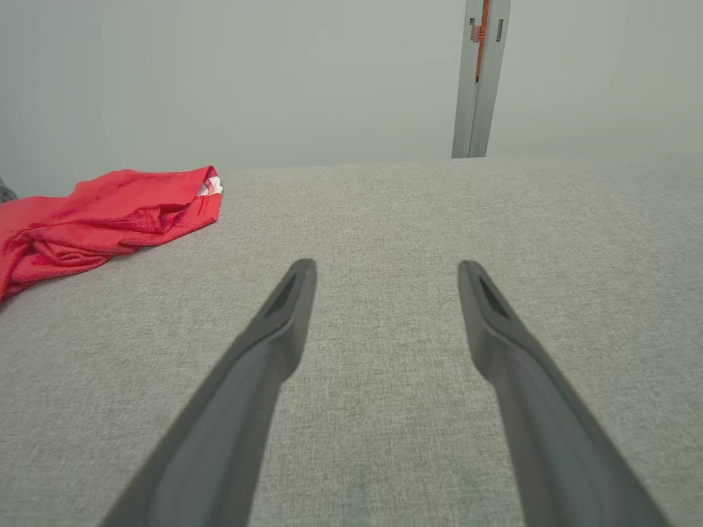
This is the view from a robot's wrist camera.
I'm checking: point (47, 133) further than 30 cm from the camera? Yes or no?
Yes.
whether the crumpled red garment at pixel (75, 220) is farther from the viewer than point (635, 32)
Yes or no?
No.
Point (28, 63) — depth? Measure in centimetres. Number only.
64.4
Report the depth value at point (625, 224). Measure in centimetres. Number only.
28.6
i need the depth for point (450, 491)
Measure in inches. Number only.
6.2
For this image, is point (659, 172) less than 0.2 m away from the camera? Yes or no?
No.
